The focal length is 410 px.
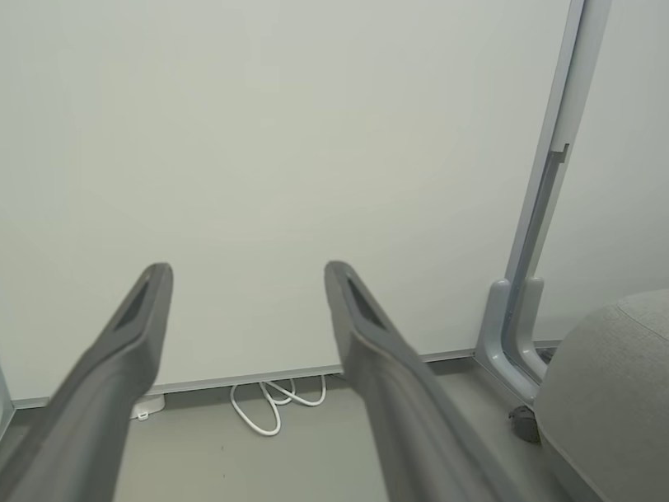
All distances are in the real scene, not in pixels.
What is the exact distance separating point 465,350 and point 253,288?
0.495 m

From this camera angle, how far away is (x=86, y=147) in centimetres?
51.5

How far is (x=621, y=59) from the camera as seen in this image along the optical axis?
748mm

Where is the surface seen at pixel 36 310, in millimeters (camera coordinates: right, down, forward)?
(-478, 98, 576)

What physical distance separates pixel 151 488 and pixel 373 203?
1.942 feet

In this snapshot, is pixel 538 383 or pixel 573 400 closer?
pixel 573 400

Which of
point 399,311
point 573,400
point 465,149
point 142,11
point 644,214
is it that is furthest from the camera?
point 644,214

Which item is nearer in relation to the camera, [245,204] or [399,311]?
[245,204]

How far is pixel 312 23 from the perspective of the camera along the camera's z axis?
0.560 m

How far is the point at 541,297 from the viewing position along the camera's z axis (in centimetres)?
93.0

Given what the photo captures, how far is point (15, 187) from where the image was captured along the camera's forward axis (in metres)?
0.500

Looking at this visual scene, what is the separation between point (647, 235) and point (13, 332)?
1.226 m

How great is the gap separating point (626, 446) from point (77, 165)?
2.613 feet

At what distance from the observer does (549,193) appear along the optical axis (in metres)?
0.821

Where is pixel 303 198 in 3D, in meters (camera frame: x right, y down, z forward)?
(-0.050, -0.086, 0.657)

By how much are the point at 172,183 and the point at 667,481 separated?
704mm

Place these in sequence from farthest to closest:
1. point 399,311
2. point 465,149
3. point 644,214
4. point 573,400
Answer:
point 644,214, point 399,311, point 465,149, point 573,400

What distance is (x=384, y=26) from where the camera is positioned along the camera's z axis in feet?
1.958

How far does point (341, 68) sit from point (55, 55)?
395 mm

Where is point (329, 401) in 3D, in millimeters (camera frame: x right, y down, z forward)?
(-12, 306, 834)

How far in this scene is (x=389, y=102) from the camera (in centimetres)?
64.4

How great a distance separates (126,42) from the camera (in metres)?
0.487

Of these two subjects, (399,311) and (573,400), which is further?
(399,311)
